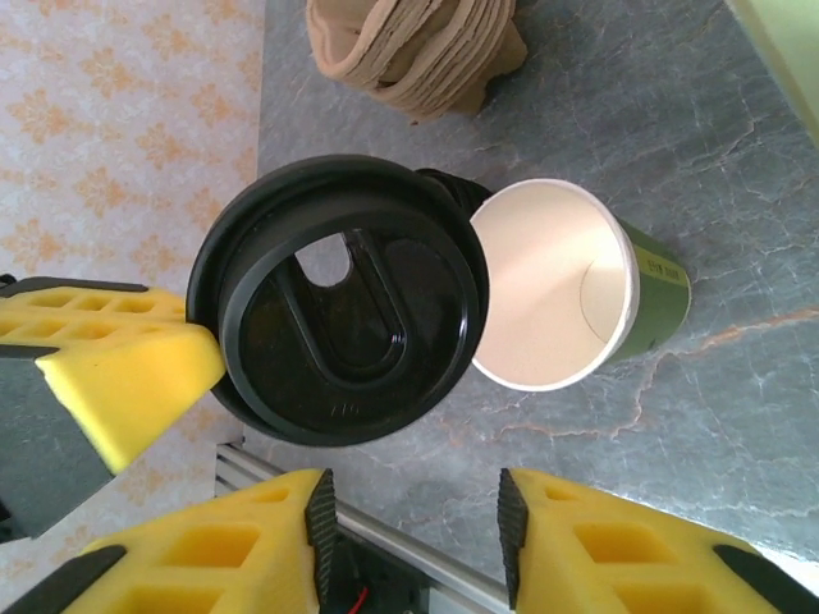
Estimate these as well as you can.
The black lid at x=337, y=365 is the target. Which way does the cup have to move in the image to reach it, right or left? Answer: left
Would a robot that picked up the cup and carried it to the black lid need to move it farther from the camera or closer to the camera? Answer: closer
